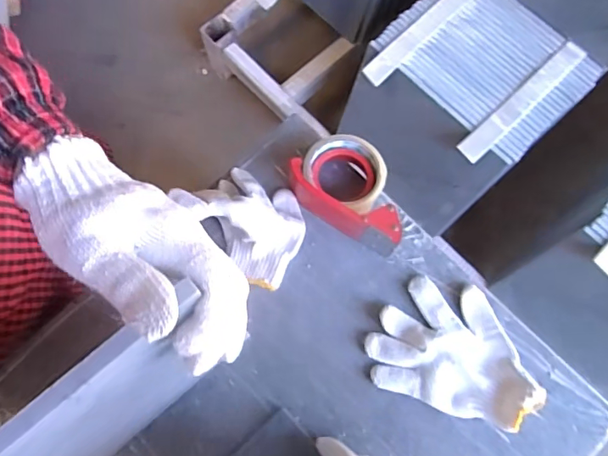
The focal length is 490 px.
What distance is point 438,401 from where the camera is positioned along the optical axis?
51.2 cm

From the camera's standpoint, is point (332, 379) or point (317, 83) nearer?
point (332, 379)

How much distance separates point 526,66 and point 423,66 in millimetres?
167

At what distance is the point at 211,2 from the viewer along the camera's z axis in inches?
51.83

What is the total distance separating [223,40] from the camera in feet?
3.836

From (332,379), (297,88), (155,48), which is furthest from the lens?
(155,48)

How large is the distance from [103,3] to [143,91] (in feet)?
1.004

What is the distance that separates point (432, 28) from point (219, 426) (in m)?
0.691

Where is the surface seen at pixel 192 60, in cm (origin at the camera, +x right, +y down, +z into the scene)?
(-30.0, -44.9, 130.1)

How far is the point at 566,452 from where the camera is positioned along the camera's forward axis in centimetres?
51.2

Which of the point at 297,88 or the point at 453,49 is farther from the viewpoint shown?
the point at 297,88

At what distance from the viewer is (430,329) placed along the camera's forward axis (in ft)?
1.726

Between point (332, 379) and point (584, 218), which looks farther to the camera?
point (584, 218)

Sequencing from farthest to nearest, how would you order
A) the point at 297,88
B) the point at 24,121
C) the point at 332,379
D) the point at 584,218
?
the point at 297,88
the point at 584,218
the point at 332,379
the point at 24,121

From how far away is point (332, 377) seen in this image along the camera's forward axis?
51.9cm

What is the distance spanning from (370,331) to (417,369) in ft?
0.203

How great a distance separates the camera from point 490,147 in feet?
2.487

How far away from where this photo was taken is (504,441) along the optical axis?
1.668ft

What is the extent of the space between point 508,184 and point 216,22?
32.47 inches

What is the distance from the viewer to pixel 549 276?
83.7cm

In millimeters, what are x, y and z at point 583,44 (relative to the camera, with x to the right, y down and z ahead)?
(458, -300, 804)

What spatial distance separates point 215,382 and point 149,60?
42.36 inches

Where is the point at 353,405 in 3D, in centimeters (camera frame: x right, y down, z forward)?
(5.2, 18.7, 51.3)
